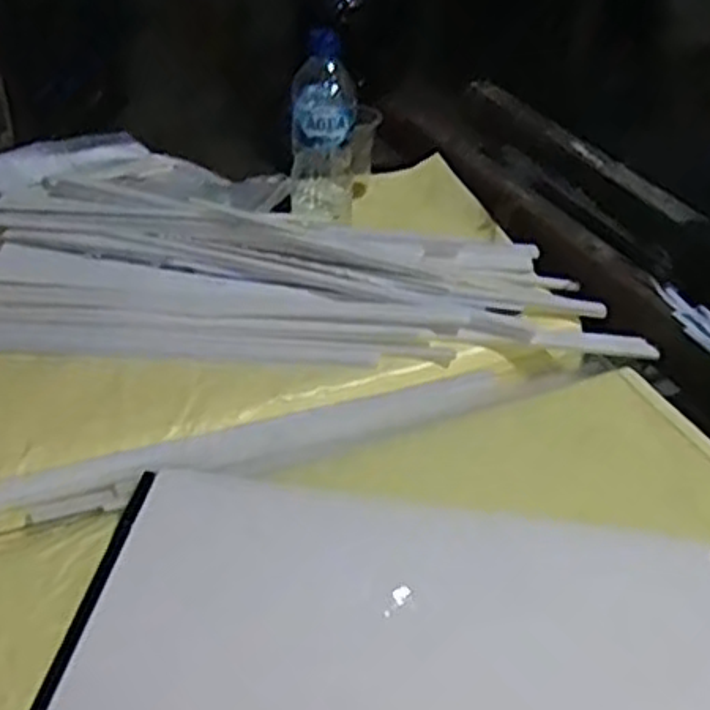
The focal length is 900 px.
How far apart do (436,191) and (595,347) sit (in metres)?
0.30

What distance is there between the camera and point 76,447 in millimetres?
726

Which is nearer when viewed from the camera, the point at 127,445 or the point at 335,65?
the point at 127,445

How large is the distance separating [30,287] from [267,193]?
0.26 m

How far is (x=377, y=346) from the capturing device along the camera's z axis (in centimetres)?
83.6

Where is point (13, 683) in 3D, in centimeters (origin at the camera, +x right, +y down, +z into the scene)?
(-20.9, 20.2, 55.2)

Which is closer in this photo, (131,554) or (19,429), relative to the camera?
(131,554)

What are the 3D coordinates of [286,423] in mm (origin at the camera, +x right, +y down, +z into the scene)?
(-58, 58, 763)

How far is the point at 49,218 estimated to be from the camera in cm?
94.0

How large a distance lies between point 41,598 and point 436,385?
0.38m

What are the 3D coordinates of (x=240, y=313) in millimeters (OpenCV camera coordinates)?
(-110, -40, 871)

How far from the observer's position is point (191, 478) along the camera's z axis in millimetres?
700

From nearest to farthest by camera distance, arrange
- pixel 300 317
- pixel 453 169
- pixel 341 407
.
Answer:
pixel 341 407 < pixel 300 317 < pixel 453 169

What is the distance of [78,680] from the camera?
55.0 centimetres

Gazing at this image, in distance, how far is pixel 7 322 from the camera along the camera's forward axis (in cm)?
84.8

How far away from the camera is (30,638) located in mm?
580

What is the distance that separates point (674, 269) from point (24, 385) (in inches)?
26.98

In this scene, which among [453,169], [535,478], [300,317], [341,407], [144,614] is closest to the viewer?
[144,614]

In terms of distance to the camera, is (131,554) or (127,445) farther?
(127,445)

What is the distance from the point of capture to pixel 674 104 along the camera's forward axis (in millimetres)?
2303

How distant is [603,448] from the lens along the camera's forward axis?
70.2cm

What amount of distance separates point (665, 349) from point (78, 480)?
1.740ft

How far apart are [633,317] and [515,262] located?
0.14 m
